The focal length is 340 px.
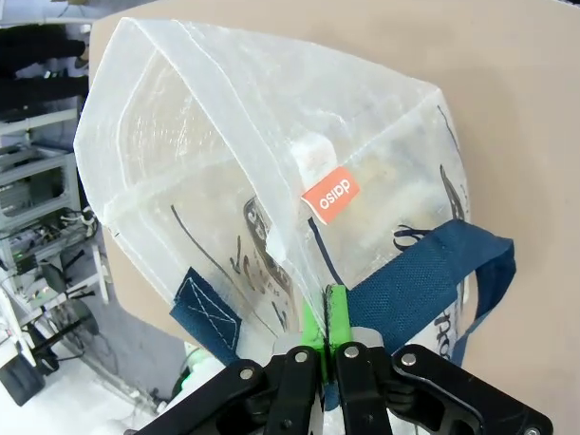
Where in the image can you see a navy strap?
[423, 273]

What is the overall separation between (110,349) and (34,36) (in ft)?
8.354

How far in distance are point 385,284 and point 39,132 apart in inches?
114.83

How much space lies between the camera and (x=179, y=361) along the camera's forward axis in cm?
218.3

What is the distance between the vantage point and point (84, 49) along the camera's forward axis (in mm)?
1631

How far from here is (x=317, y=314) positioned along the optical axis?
12.2cm

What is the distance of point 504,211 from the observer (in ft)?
1.071

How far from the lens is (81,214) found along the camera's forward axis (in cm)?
201.6

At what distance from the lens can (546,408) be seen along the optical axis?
13.97 inches

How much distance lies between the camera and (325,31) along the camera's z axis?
35.0cm

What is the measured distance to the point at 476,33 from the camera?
0.285 m

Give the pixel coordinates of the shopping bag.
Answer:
(206,148)

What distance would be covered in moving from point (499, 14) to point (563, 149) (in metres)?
0.155

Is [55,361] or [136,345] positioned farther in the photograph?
[55,361]

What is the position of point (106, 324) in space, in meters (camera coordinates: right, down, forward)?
(-1.524, 0.882, 2.514)

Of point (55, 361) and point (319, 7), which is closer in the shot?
point (319, 7)

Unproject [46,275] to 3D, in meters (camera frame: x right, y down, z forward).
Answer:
(-1.968, 0.464, 2.286)

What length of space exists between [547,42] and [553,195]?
164 mm

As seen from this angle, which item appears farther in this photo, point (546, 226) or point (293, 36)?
point (293, 36)
